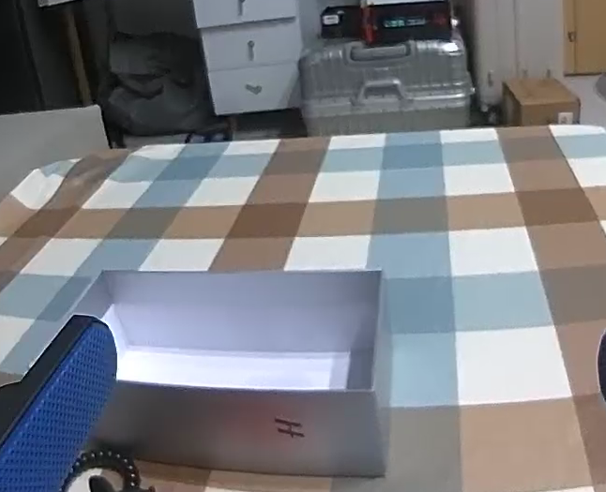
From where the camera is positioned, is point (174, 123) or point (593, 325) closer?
point (593, 325)

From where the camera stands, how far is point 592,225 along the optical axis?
0.43m

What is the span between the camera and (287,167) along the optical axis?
618 mm

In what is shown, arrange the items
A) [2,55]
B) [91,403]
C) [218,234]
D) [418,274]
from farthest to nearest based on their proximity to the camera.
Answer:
[2,55] → [218,234] → [418,274] → [91,403]

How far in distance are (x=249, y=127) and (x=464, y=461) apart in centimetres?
179.0

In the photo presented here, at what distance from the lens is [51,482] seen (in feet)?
0.28

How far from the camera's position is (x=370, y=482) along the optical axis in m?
0.27

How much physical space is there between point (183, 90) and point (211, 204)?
159.6 centimetres

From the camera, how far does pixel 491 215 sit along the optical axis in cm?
47.0

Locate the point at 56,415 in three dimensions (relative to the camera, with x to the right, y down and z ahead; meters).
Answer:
(-0.043, 0.030, 0.091)

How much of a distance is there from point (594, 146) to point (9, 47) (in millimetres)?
2032

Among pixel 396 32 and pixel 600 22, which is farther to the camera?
pixel 600 22

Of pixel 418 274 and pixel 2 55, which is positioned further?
pixel 2 55

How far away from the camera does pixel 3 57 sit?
1904mm

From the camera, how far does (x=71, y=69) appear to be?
2.09m

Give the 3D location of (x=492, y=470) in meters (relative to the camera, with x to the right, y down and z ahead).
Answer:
(0.090, 0.115, 0.262)

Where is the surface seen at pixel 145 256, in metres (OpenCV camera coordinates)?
(-0.137, 0.012, 0.495)

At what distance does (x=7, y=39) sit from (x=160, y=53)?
60.4 centimetres

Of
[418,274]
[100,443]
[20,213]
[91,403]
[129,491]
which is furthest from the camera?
[20,213]

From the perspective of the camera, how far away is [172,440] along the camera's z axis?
0.28 m

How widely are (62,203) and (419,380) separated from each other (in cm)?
46.1

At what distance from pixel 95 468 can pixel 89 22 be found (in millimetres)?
2144

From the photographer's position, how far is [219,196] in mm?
581
